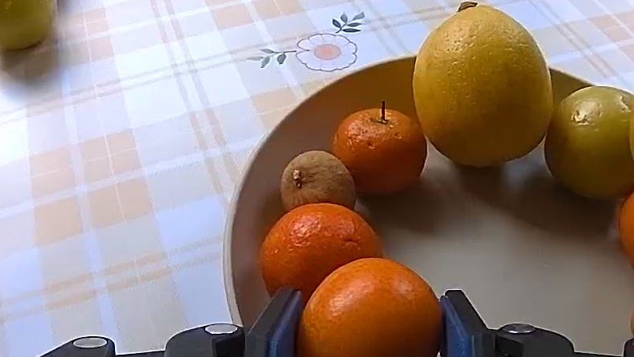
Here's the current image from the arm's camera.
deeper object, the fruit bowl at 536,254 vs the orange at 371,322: The fruit bowl.
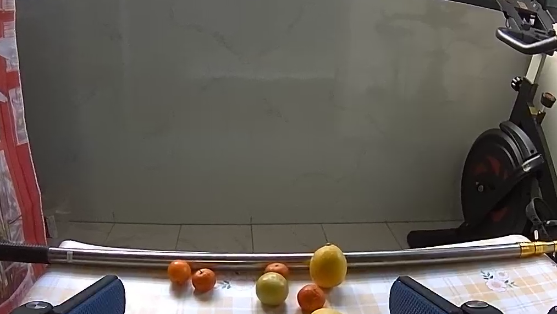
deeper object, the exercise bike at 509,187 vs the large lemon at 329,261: The exercise bike.
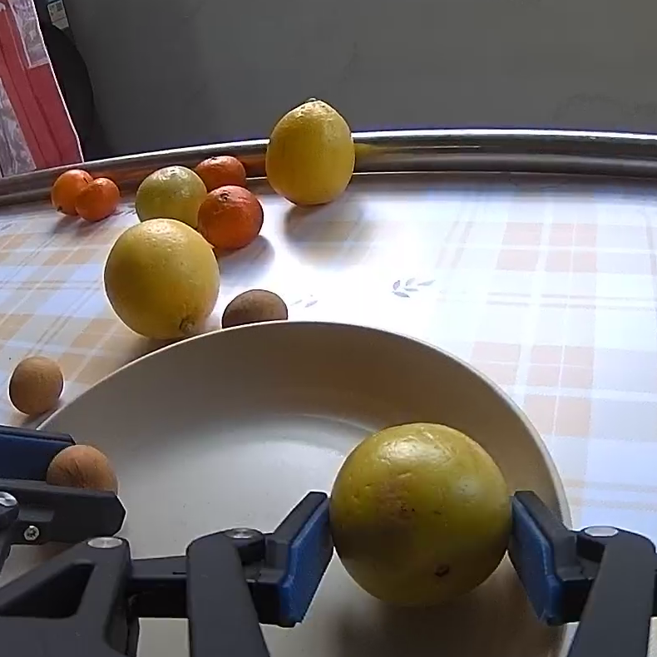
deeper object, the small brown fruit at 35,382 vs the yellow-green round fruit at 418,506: The small brown fruit.
